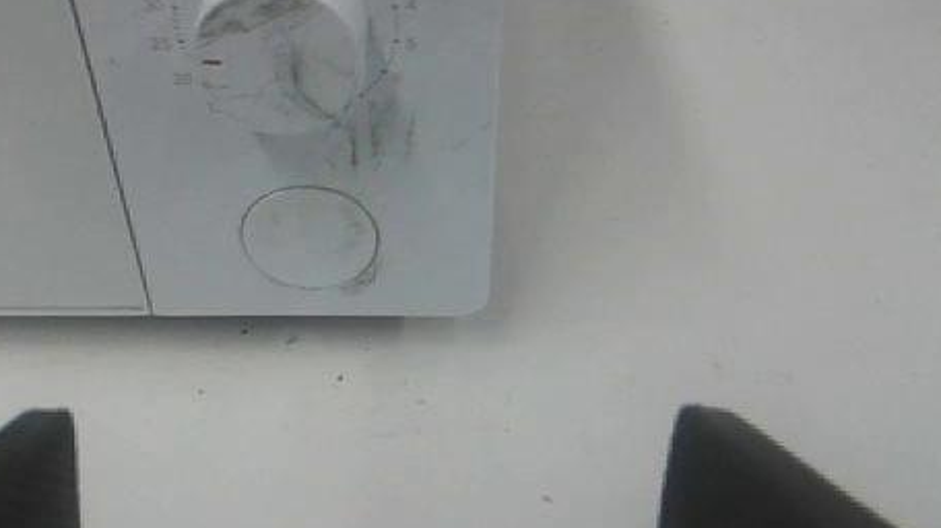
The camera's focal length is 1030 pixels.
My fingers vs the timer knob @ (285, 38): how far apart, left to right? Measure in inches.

left: 0.6 in

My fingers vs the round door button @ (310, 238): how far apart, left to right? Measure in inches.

left: 0.5 in

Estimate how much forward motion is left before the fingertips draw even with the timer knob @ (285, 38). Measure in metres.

0.107 m

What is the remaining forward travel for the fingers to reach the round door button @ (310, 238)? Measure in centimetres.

14.4 cm

